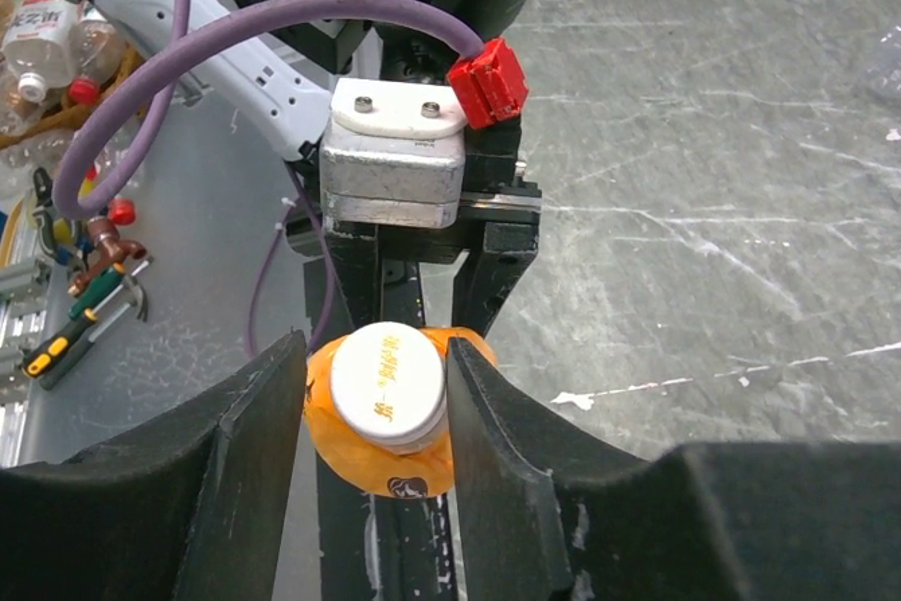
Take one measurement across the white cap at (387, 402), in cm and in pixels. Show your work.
Physical size ≈ 3.1 cm
Opposite edges: (387, 323), (387, 448)
Size in pixels = 448 - 323 = 125 px
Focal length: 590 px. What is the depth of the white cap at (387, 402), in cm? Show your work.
Distance = focal length * physical size / size in pixels = 590 * 3.1 / 125 = 14.6 cm
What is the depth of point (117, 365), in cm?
68.1
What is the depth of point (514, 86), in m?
0.164
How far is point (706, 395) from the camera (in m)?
0.471
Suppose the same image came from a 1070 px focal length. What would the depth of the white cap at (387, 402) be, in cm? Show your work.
Distance = focal length * physical size / size in pixels = 1070 * 3.1 / 125 = 26.5 cm
